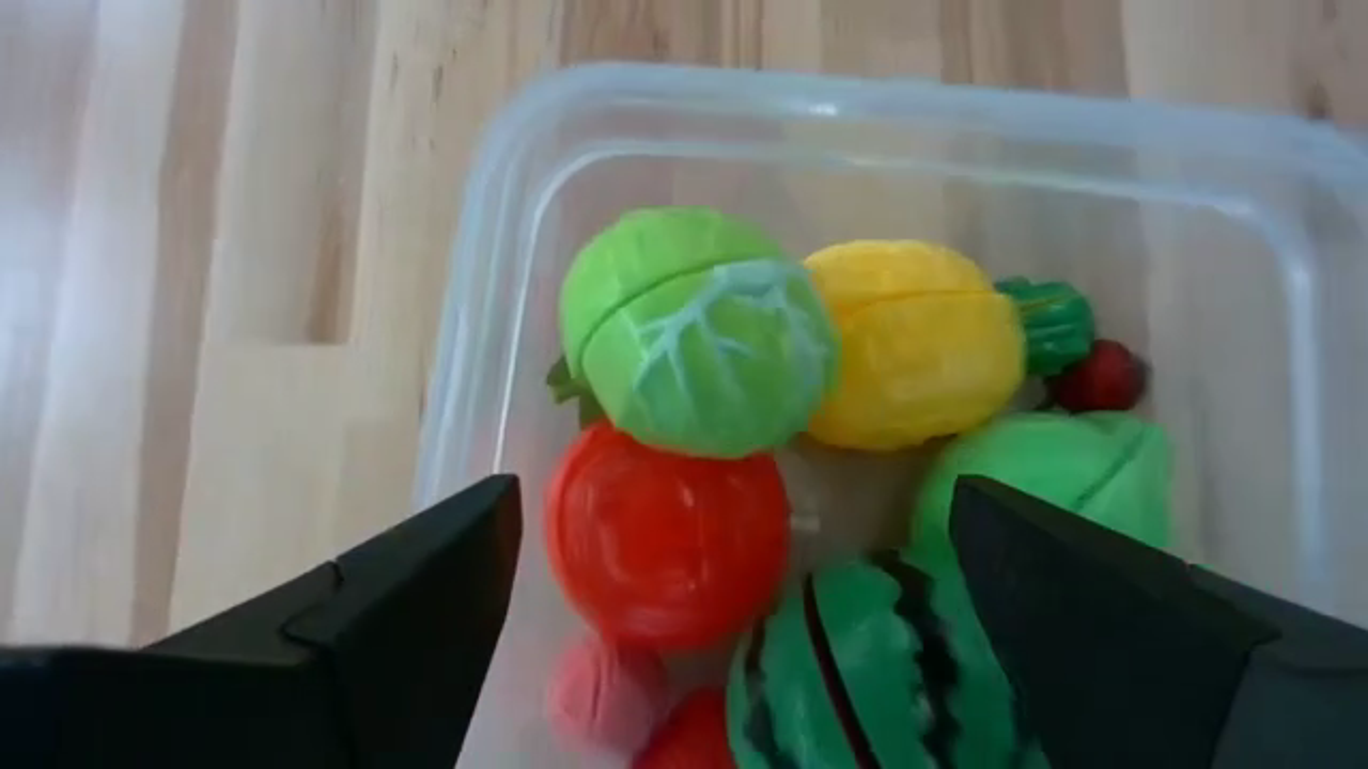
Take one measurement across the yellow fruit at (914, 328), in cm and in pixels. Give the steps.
True span ≈ 4.5 cm
Opposite edges: (914, 239), (916, 444)
Span in the image = √((916 − 914)² + (444 − 239)²) = 205 px
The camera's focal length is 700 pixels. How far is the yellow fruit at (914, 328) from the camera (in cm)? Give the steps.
Distance = focal length × true span / span in the image = 700 × 4.5 / 205 = 15.4 cm
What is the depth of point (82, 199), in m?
0.21
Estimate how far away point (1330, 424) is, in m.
0.18
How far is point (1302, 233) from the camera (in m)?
0.19
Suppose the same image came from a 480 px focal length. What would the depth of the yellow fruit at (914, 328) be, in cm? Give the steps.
Distance = focal length × true span / span in the image = 480 × 4.5 / 205 = 10.5 cm
